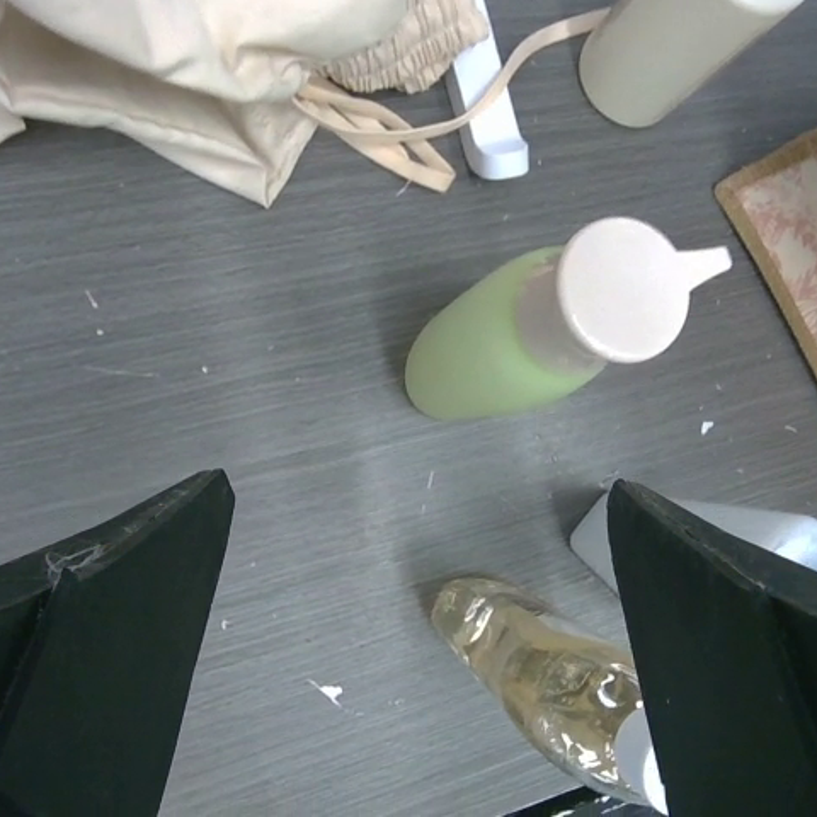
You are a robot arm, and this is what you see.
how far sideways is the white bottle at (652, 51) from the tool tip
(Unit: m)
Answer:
Right by 0.123 meters
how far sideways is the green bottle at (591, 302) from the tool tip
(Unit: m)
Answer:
Right by 0.054 meters
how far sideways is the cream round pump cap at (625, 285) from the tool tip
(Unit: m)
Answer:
Right by 0.066 meters
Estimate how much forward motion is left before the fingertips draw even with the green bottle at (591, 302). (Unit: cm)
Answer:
8.1 centimeters
